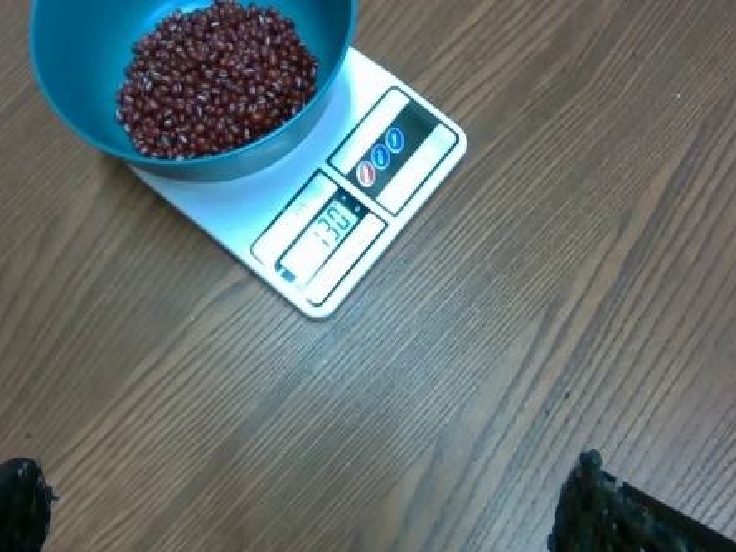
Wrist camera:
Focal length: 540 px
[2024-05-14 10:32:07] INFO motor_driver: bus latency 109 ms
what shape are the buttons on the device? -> round
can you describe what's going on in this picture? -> a blue bowl of dark red beans is sitting on a white digital kitchen scale, on a brown wood-grain surface. the scale's display is on, and dark gripper fingers poke in at the bottom corners.
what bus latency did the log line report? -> the log line reported a bus latency of 109 ms.
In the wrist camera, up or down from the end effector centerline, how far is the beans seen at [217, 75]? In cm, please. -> Up 5.2 centimeters
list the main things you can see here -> bowl, beans, digital scale, wood-grain surface, gripper fingers
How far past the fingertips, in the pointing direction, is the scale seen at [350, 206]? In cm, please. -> 24.9 centimeters
